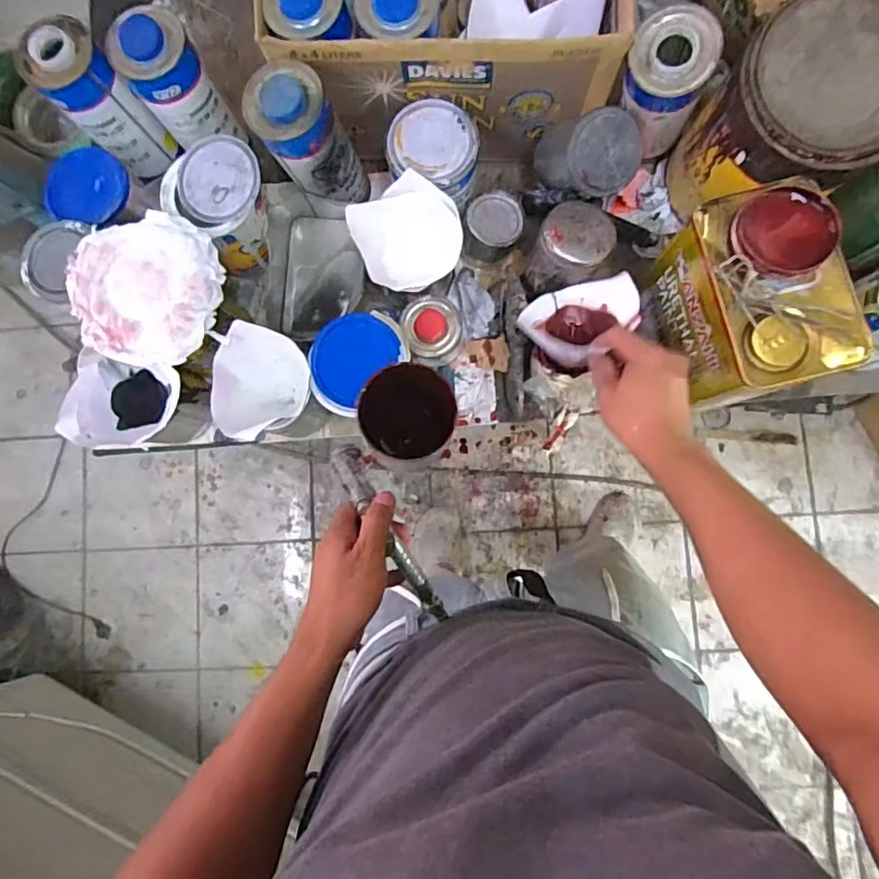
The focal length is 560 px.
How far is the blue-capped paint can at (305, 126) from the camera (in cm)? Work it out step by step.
Opposite edges: (269, 62), (343, 207)
Real size ≈ 18.7 cm
Size in the image = √((343 − 269)² + (207 − 62)²) = 163 px
Depth = focal length × real size / size in the image = 560 × 18.7 / 163 = 64.2 cm
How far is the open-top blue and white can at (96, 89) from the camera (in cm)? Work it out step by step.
Opposite edges: (29, 27), (169, 167)
Real size ≈ 23.9 cm
Size in the image = √((169 − 29)² + (167 − 27)²) = 198 px
Depth = focal length × real size / size in the image = 560 × 23.9 / 198 = 67.6 cm
